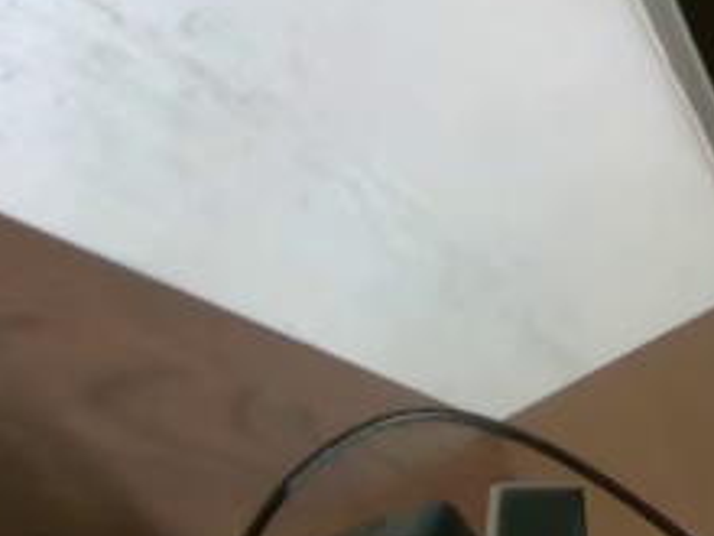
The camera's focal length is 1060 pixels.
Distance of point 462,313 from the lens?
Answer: 0.945 meters
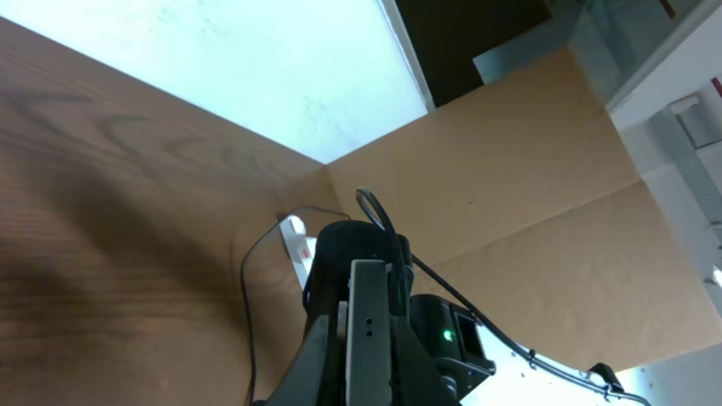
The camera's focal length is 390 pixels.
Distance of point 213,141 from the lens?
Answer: 0.706 meters
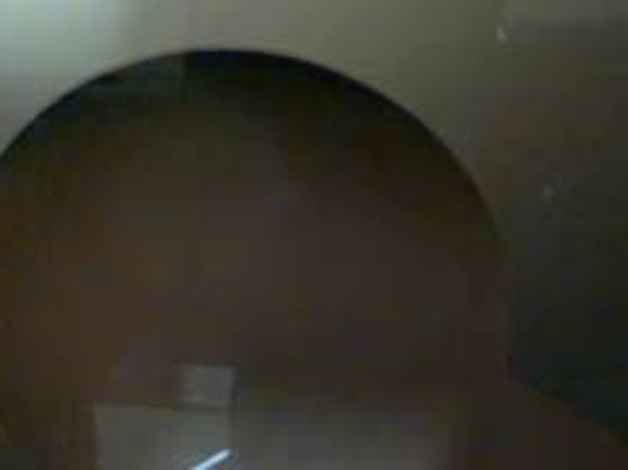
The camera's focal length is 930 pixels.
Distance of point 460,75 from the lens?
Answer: 0.075 meters
